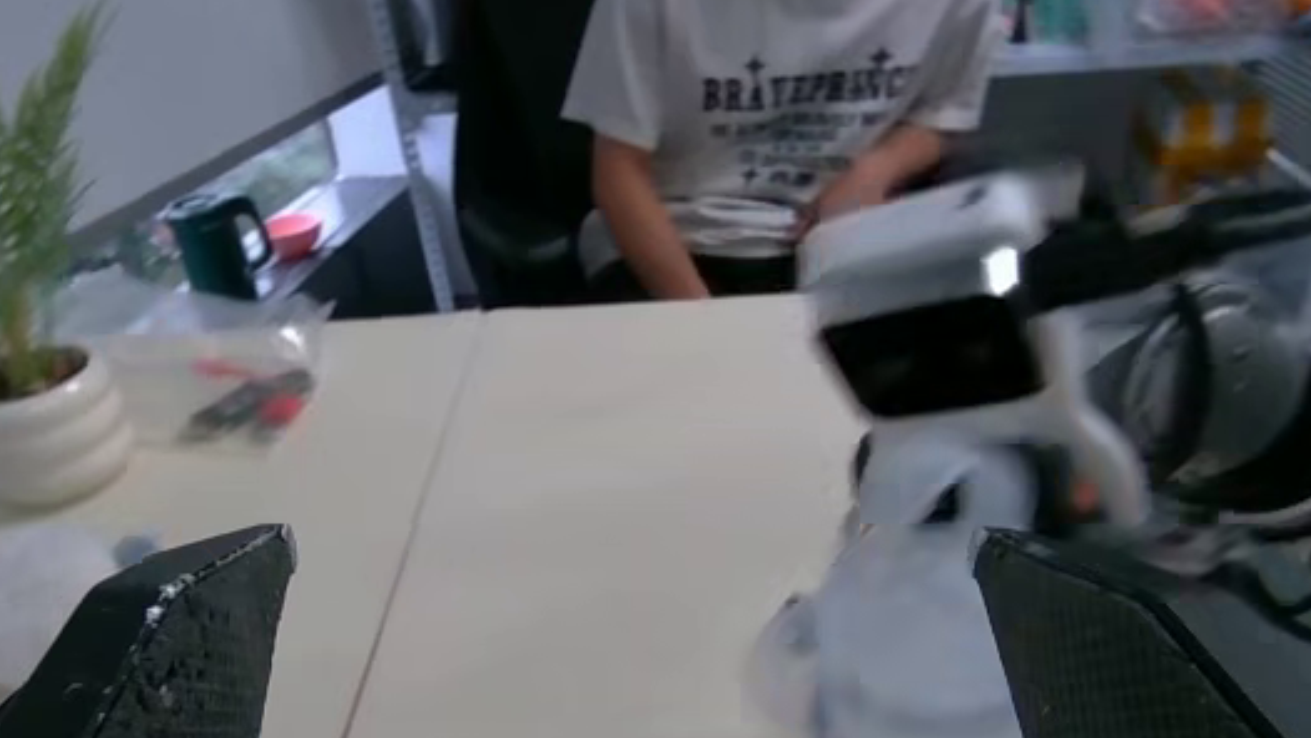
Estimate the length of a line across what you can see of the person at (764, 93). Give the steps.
True size ≈ 52.8 cm
Endpoints: (567, 93), (985, 93)
Size in pixels = 985 − 567 = 418 px
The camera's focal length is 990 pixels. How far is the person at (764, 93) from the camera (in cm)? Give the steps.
Depth = focal length × true size ÷ size in pixels = 990 × 52.8 ÷ 418 = 125.1 cm
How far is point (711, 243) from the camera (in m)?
1.221
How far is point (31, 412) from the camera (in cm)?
57.7
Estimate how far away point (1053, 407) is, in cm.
21.3
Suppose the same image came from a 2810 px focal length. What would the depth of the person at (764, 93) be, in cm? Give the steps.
Depth = focal length × true size ÷ size in pixels = 2810 × 52.8 ÷ 418 = 354.9 cm
